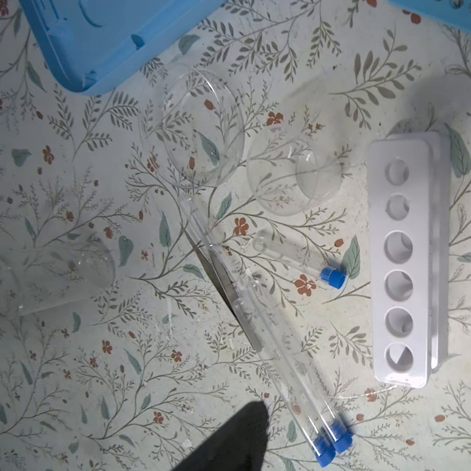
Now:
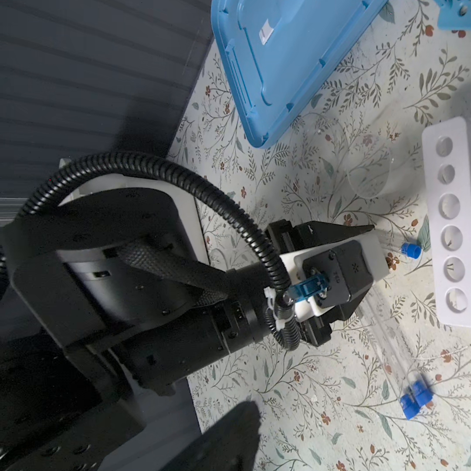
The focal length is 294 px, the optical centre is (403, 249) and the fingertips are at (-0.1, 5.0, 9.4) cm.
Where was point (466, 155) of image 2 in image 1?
[426, 190]
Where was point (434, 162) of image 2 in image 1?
[382, 189]
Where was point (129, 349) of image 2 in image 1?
out of view
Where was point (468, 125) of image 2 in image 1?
[430, 152]
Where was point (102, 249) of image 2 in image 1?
out of view
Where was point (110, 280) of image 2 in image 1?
out of view
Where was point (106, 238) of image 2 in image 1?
out of view
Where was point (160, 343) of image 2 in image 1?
out of view
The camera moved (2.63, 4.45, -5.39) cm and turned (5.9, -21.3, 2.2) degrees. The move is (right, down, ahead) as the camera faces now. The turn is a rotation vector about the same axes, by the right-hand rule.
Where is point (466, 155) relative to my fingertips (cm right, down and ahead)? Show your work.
In image 1: (426, 190)
Lens distortion: small
Corrected for the turn = (426, 190) rotated by (-5.9, 21.3, -2.2) degrees = (542, 214)
Shift in x = 542 − 466 = 76 px
Pixels from centre = 542 − 403 = 139 px
Depth = (focal length × move right − pixels from centre × move ahead) / shift = (294 × 2.63 − 139 × (-5.39)) / 76 = (773.22 − (-749.21)) / 76 = 1522.43 / 76 = 20.0 cm
Right of the camera ≈ 4.3 cm
Down from the camera ≈ -6.0 cm
Offset = (right, down, depth) − fingertips = (4.3, -6.0, 20.0) − (-0.1, 5.0, 9.4) = (4.4, -11.0, 10.6) cm
Between the fingers? no
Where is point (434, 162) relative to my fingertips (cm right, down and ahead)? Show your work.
In image 1: (382, 189)
Lens distortion: small
Corrected for the turn = (382, 189) rotated by (-5.9, 21.3, -2.2) degrees = (492, 217)
Shift in x = 492 − 434 = 58 px
Pixels from centre = 492 − 403 = 89 px
Depth = (focal length × move right − pixels from centre × move ahead) / shift = (294 × 2.63 − 89 × (-5.39)) / 58 = (773.22 − (-479.71)) / 58 = 1252.93 / 58 = 21.6 cm
Right of the camera ≈ 2.3 cm
Down from the camera ≈ -6.0 cm
Offset = (right, down, depth) − fingertips = (2.3, -6.0, 21.6) − (-0.1, 5.0, 9.4) = (2.4, -11.0, 12.2) cm
Between the fingers? no
